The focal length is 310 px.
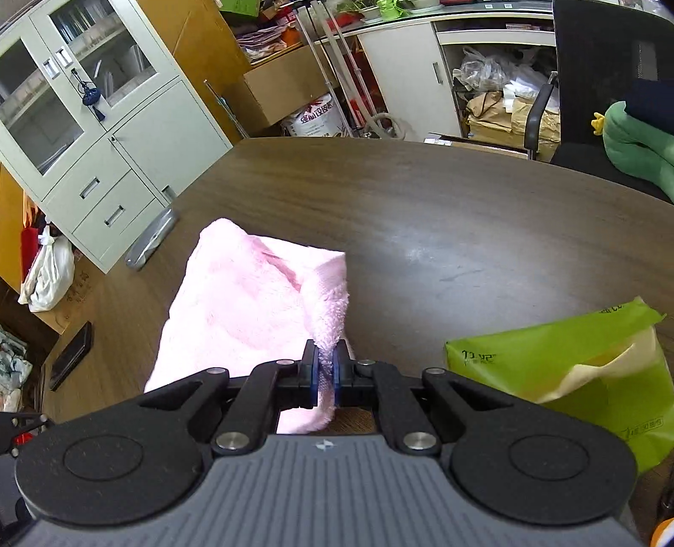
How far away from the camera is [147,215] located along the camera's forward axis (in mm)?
1160

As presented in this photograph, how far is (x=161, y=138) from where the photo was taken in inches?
42.58

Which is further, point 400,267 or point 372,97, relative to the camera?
point 372,97

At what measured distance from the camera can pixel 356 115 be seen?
5.008ft

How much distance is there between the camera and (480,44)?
0.952 metres

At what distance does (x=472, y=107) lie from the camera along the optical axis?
3.605 feet

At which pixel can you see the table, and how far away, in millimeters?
[443, 217], 293 millimeters

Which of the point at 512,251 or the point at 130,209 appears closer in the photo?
the point at 512,251

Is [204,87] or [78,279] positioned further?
[204,87]

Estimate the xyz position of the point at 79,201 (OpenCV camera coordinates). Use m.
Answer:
(-1.015, -0.291, 0.928)

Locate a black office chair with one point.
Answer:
(609, 81)

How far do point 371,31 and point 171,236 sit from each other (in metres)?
1.249

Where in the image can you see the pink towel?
[244, 302]

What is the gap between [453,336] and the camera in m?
0.215

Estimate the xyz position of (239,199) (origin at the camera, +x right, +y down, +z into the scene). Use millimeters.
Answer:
(-157, -120, 488)

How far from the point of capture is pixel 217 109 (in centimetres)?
130.2

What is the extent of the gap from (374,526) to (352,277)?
0.251 meters

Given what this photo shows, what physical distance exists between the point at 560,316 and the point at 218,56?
190.6 cm

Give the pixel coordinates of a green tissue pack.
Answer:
[563, 370]

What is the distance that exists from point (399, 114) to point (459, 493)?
5.364ft

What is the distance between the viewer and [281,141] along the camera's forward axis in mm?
589
